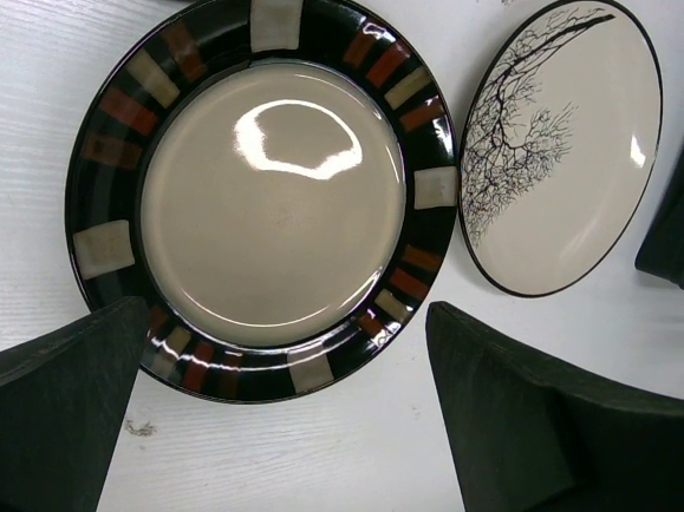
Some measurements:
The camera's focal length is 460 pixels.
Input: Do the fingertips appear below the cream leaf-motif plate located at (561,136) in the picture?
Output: Yes.
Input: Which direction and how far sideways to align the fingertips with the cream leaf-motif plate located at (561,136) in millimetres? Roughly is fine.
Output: Measured sideways from the fingers, the position of the cream leaf-motif plate located at (561,136) is 199 mm right.
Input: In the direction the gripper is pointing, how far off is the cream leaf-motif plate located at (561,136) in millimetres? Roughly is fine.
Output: The remaining forward travel before the fingers are even with the cream leaf-motif plate located at (561,136) is 206 mm.
